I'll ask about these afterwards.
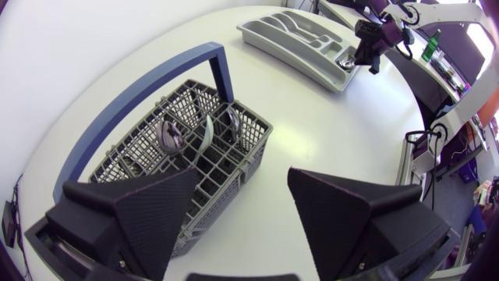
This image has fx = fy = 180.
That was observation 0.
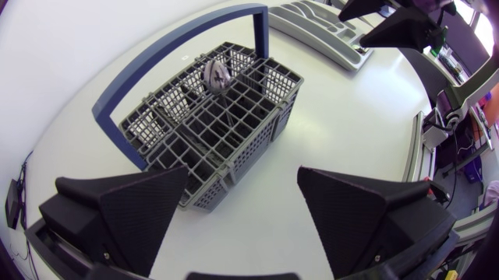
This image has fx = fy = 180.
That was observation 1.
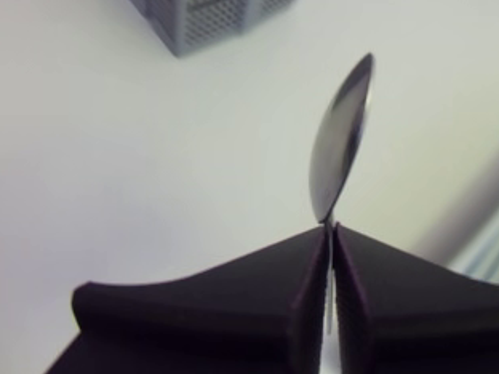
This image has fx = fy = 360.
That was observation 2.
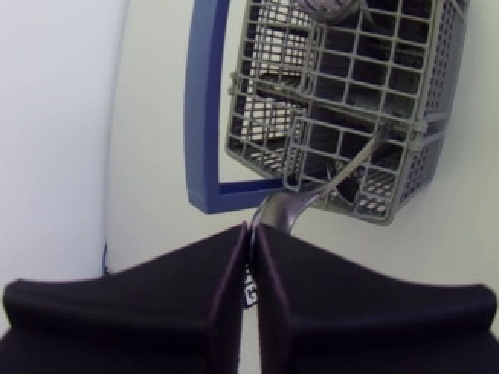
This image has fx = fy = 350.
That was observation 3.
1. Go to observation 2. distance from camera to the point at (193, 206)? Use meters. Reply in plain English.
Estimated at 0.253 meters.
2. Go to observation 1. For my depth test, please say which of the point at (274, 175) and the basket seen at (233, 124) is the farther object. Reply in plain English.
The point at (274, 175) is farther.
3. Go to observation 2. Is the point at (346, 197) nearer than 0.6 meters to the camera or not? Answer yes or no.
Yes.
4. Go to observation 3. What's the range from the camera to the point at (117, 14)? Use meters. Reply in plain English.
The depth is 0.592 meters.
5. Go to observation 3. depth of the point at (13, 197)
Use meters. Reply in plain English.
I'd say 0.605 meters.
